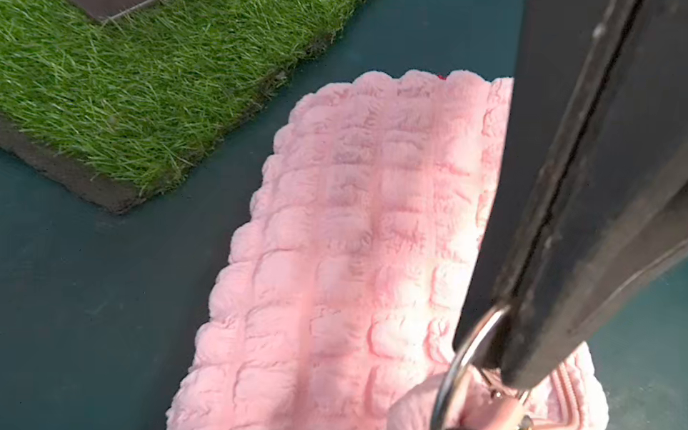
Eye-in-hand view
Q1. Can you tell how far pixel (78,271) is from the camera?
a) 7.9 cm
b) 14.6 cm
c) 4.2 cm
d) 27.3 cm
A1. d)

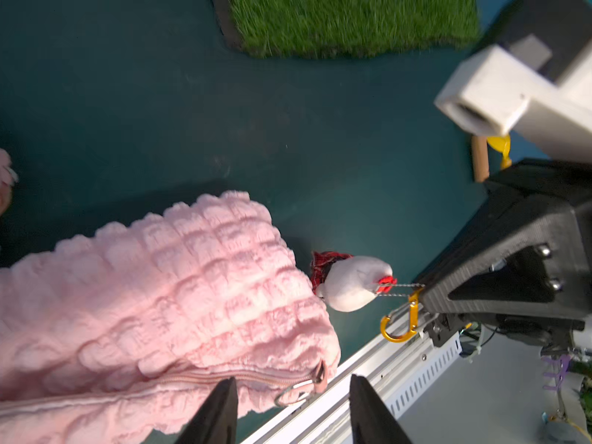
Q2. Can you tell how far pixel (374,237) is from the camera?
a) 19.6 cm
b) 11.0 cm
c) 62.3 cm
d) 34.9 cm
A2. d)

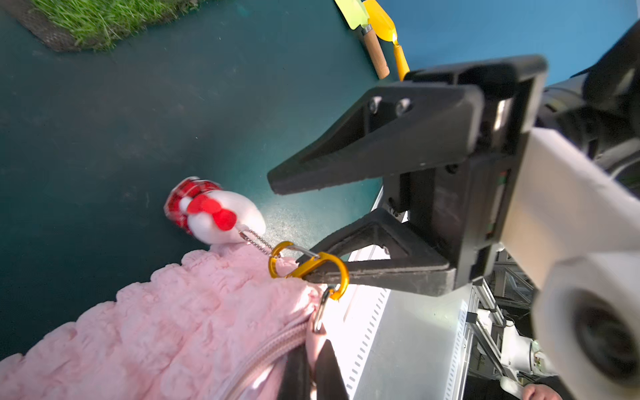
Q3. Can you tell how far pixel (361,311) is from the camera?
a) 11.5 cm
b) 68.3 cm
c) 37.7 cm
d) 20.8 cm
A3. c)

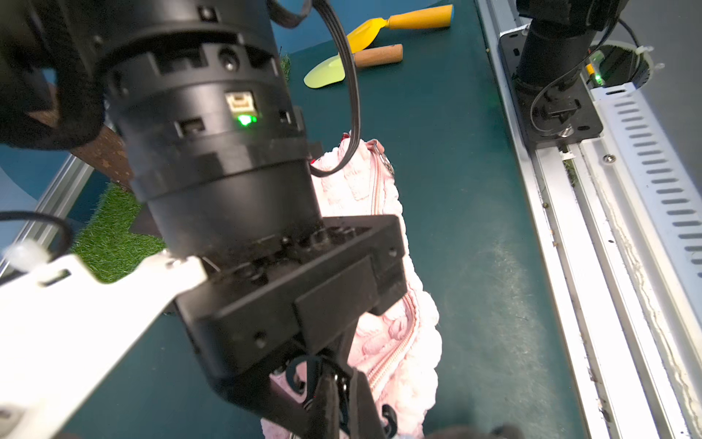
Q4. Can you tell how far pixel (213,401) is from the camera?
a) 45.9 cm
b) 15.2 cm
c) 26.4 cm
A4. c)

